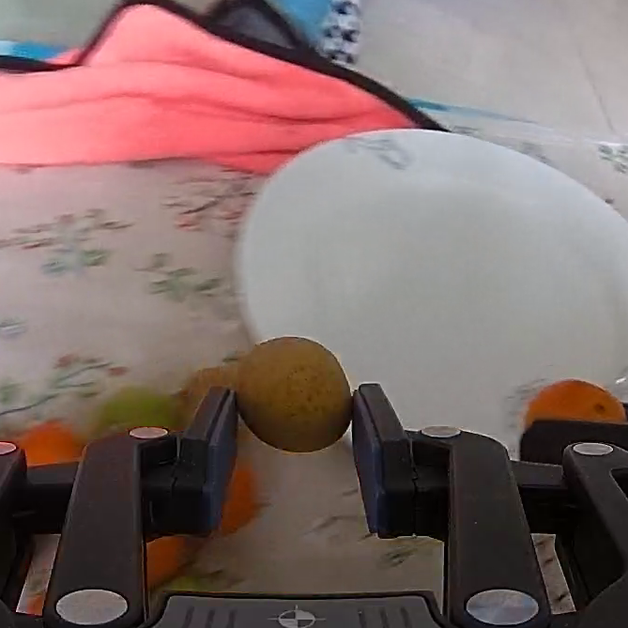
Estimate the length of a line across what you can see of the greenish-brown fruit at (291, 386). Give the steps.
True size ≈ 2.6 cm
Opposite edges: (278, 338), (310, 453)
Size in pixels = √((310 − 278)² + (453 − 338)²) = 119 px
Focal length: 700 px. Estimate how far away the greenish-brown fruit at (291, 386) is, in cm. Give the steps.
Distance = focal length × true size / size in pixels = 700 × 2.6 / 119 = 15.3 cm
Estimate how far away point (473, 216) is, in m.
0.33
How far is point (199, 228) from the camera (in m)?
0.31
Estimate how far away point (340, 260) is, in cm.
29.3
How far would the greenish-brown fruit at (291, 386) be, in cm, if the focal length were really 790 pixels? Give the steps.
Distance = focal length × true size / size in pixels = 790 × 2.6 / 119 = 17.3 cm
